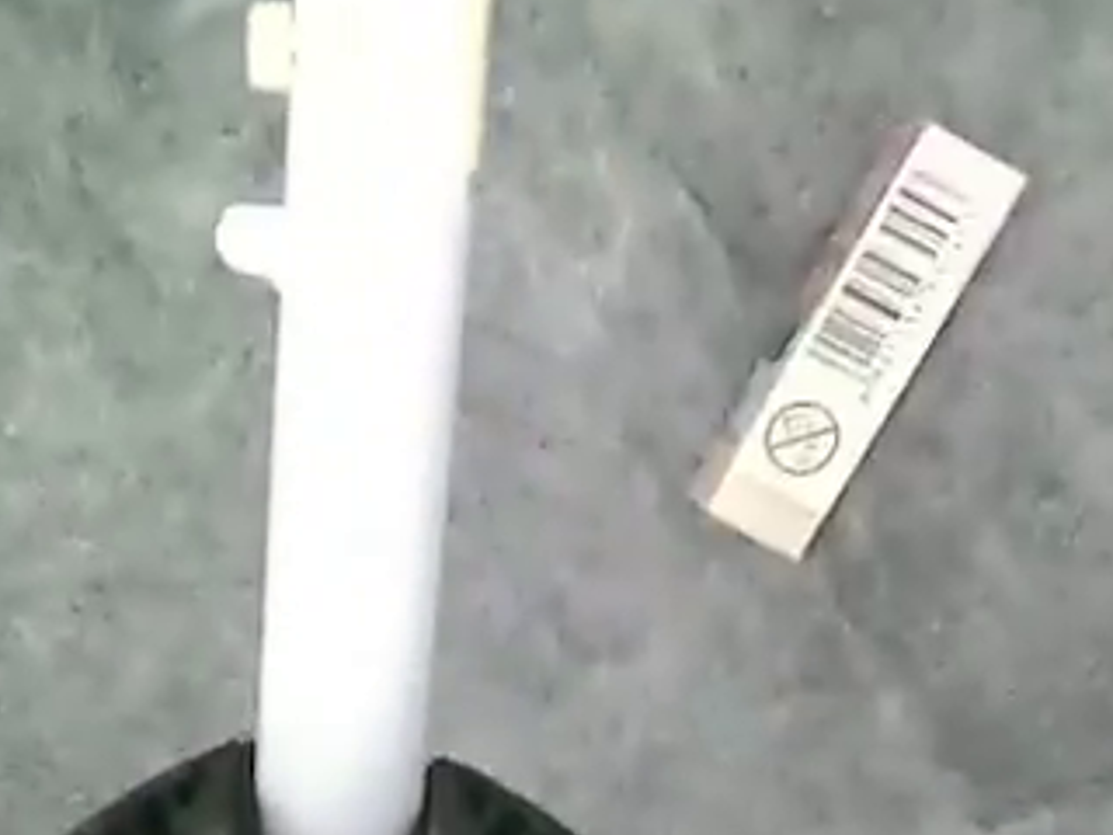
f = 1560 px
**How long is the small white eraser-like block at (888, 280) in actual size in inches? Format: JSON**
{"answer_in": 2.3}

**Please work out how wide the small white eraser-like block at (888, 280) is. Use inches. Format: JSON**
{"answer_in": 0.6}

